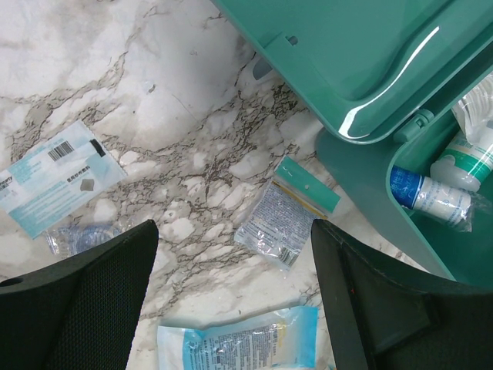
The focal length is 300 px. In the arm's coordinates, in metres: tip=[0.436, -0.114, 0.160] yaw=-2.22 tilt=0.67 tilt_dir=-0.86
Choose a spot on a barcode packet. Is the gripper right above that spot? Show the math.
Barcode packet: pixel (69, 169)
Where the gripper would land: (215, 176)
Gap right in the picture ≈ -0.124 m
Gap up in the picture ≈ 0.011 m
Picture right, in the arm's axes = (cos(yaw), sin(yaw)) = (cos(-2.22), sin(-2.22)) = (-0.605, -0.797)
Picture up, in the arm's axes = (-sin(yaw), cos(yaw)) = (0.797, -0.605)
Move = gap right * picture right + gap up * picture up = -0.124 * (-0.605, -0.797) + 0.011 * (0.797, -0.605) = (0.084, 0.092) m
New position = tip + move = (0.436, -0.114) + (0.084, 0.092) = (0.520, -0.022) m
Length of the move = sqrt(0.084^2 + 0.092^2) = 0.125 m
Lined up (within 0.02 m)? 0.125 >= 0.02, so no
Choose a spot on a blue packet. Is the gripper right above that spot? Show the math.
Blue packet: pixel (278, 338)
Where the gripper would land: (215, 176)
Gap right in the picture ≈ 0.063 m
Gap up in the picture ≈ -0.178 m
Picture right, in the arm's axes = (cos(yaw), sin(yaw)) = (cos(-2.22), sin(-2.22)) = (-0.605, -0.797)
Picture up, in the arm's axes = (-sin(yaw), cos(yaw)) = (0.797, -0.605)
Move = gap right * picture right + gap up * picture up = 0.063 * (-0.605, -0.797) + (-0.178) * (0.797, -0.605) = (-0.180, 0.057) m
New position = tip + move = (0.436, -0.114) + (-0.180, 0.057) = (0.256, -0.057) m
Length of the move = sqrt((-0.180)^2 + 0.057^2) = 0.189 m
Lined up (within 0.02 m)? 0.189 >= 0.02, so no
